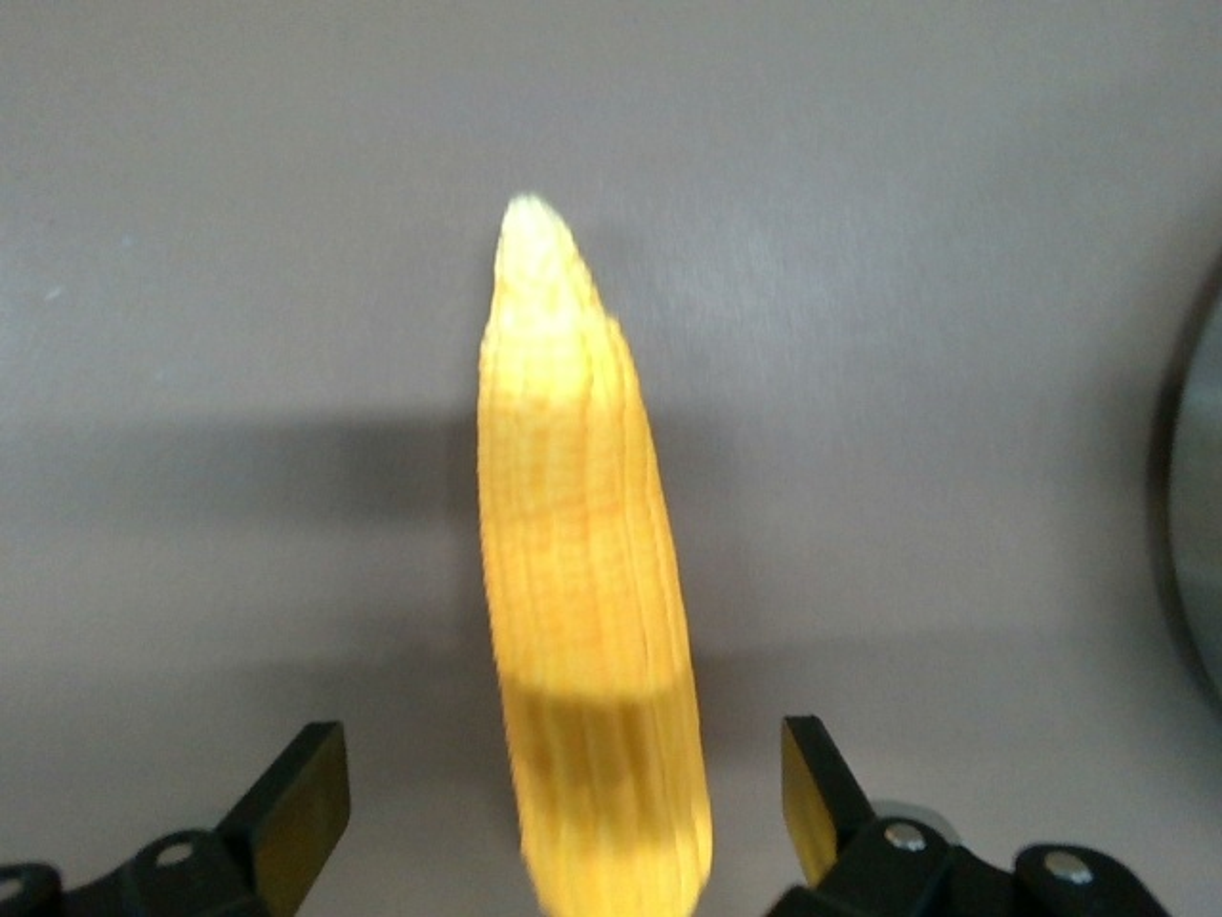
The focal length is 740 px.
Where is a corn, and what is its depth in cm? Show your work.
Location: (592, 654)
Edge pixels: (485, 572), (672, 547)
Size in the image = √((672 − 485)² + (572 − 547)²) = 189 px
Real size ≈ 4.3 cm
Distance = focal length × real size / size in the image = 740 × 4.3 / 189 = 16.8 cm
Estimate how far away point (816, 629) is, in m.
0.198
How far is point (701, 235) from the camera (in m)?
0.187
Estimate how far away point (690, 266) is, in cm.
18.8
